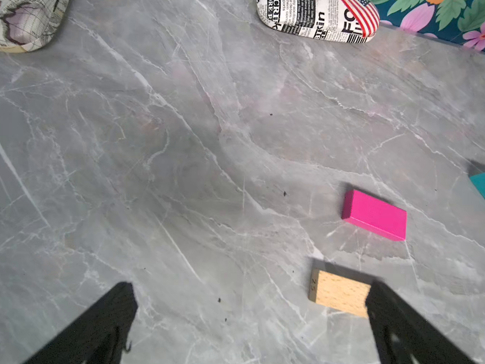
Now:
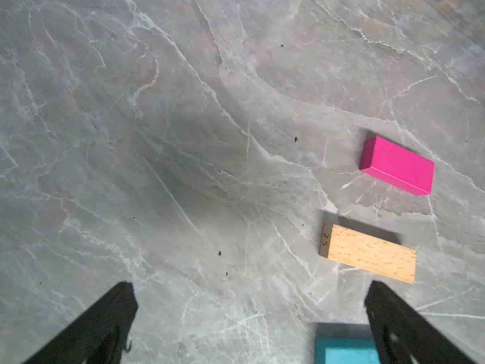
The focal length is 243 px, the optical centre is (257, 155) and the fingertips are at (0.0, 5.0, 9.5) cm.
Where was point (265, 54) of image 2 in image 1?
[257, 122]
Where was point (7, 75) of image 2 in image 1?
[46, 149]
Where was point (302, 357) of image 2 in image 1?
out of view
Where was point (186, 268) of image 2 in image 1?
[189, 315]
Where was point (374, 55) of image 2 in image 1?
[349, 119]
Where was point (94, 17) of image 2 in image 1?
[118, 98]
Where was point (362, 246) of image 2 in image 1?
[346, 290]
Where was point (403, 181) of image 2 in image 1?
[379, 228]
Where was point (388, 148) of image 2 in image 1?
[365, 199]
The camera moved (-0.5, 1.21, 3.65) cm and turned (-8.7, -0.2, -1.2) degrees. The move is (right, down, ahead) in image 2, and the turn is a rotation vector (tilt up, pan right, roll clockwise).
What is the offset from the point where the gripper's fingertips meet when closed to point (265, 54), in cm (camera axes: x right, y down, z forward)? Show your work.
Match in image 1: (257, 122)
Lens distortion: small, but non-square pixels can throw off triangulation
Depth by eye: about 21.9 cm
Right of the camera: about 0.7 cm
Down from the camera: about -8.6 cm
Offset = (right, down, depth) - fingertips = (0.7, -8.6, 21.9) - (0.0, 5.0, 9.5) = (0.7, -13.6, 12.4) cm
Is that point where the fingertips would close? no
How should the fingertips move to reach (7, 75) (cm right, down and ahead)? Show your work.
Match in image 1: (46, 149)
Lens distortion: small
Corrected for the turn = (46, 149) rotated by (8.7, 0.2, 1.2) degrees = (45, 107)
Disparity in x = 45 - 7 = 38 px
Pixels from centre = 45 - 257 = -212 px
Depth = (focal length * move right - pixels from centre * move ahead) / disparity = (243 * (-0.5) - (-212) * 3.65) / 38 = (-121.5 - (-773.8)) / 38 = 652.3 / 38 = 17.2 cm
Right of the camera: about -17.7 cm
Down from the camera: about -5.4 cm
Offset = (right, down, depth) - fingertips = (-17.7, -5.4, 17.2) - (0.0, 5.0, 9.5) = (-17.7, -10.4, 7.7) cm
Is that point where the fingertips would close? no
